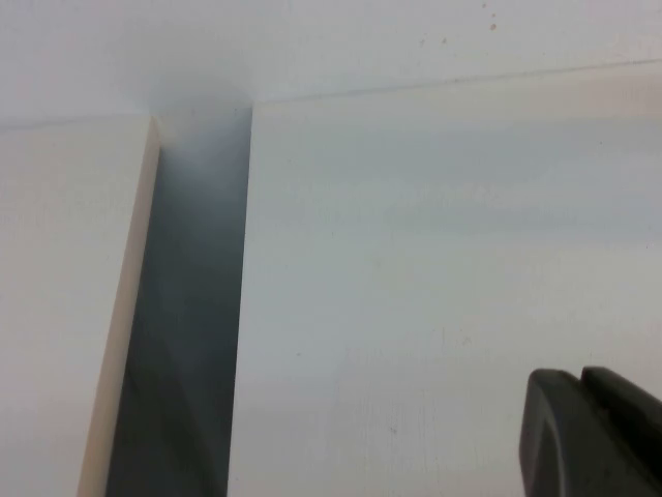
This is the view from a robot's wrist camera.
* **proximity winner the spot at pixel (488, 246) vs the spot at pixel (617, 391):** spot at pixel (617, 391)
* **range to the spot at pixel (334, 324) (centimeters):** 39.1
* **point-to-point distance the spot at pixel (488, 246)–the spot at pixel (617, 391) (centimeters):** 34.3
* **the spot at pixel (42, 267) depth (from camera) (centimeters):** 46.9
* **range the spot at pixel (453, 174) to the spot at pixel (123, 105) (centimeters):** 35.0
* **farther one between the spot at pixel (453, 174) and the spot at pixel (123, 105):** spot at pixel (123, 105)
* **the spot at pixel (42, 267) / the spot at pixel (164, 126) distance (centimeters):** 24.2
